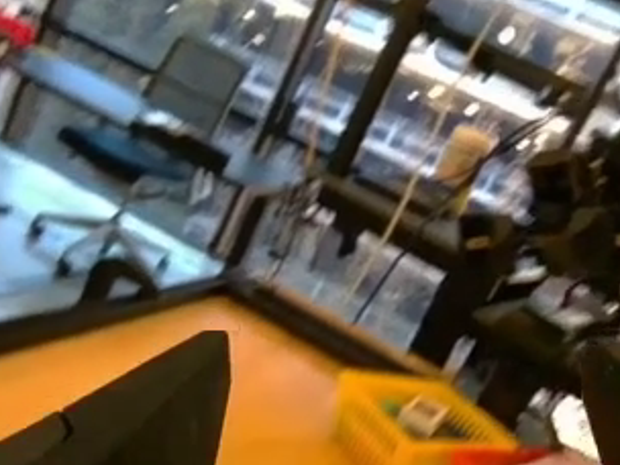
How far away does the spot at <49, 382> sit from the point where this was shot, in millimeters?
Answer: 496 millimeters
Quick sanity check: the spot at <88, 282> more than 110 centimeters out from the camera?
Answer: nope
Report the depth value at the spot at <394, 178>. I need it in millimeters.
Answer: 1336 millimeters
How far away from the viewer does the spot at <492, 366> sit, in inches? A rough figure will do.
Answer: 29 inches
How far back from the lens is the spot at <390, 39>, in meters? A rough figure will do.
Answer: 1.27 meters
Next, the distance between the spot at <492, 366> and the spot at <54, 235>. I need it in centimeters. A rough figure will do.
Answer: 283 centimeters
